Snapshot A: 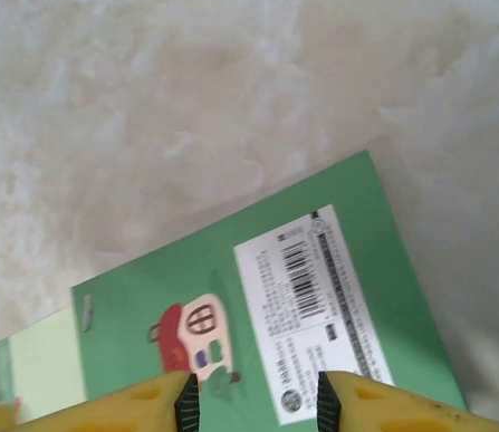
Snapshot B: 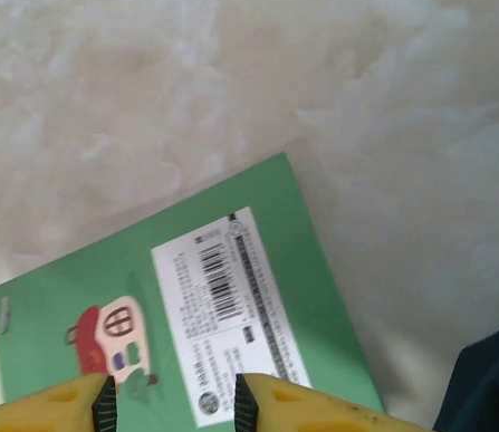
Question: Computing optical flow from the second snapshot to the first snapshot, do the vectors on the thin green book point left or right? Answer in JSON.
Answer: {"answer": "right"}

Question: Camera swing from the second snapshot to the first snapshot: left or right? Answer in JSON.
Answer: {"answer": "left"}

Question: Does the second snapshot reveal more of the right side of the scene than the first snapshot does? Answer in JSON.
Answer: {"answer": "yes"}

